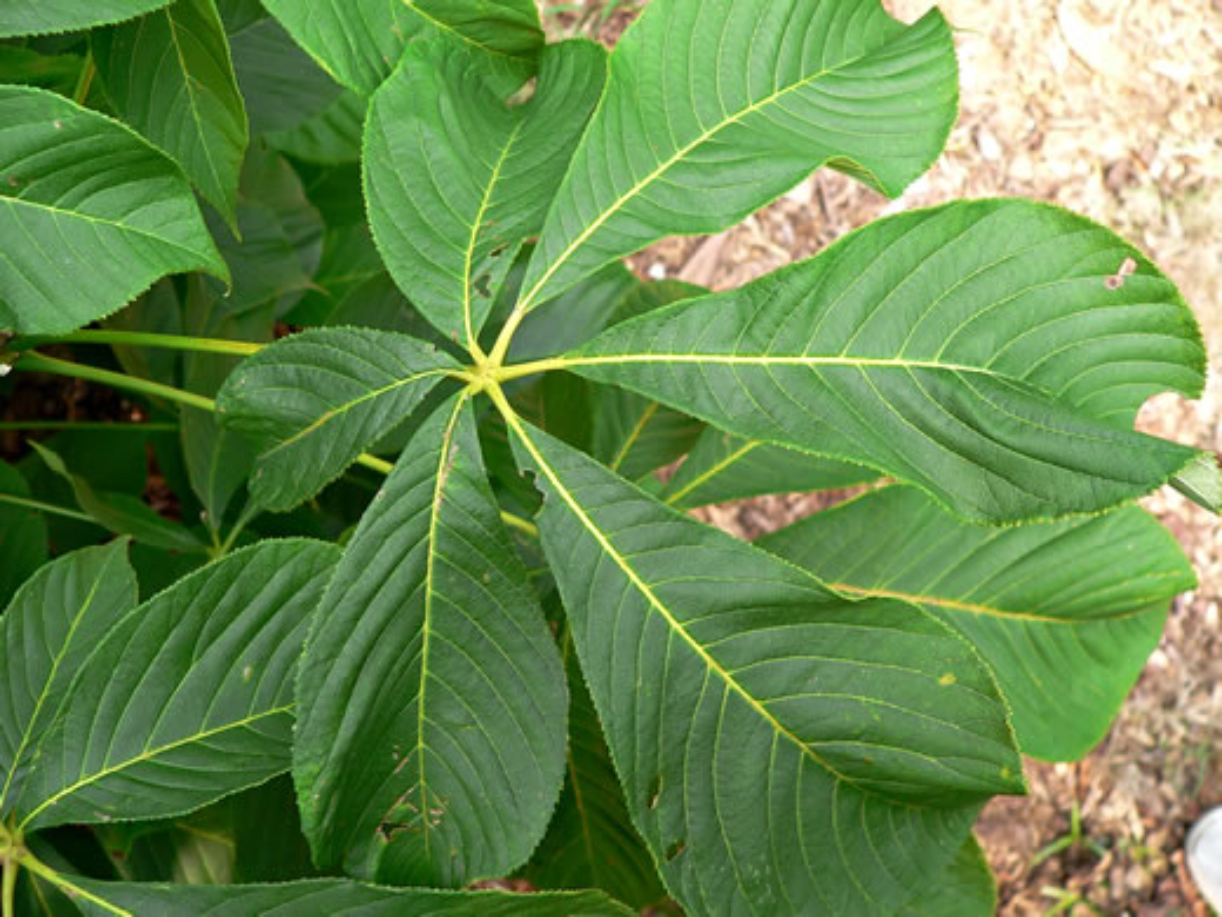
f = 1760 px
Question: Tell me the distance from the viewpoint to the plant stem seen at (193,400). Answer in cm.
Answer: 59.1

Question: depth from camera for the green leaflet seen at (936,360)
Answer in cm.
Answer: 48.4

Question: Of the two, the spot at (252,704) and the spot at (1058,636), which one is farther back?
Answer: spot at (1058,636)

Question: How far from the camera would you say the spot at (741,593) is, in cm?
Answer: 49.8

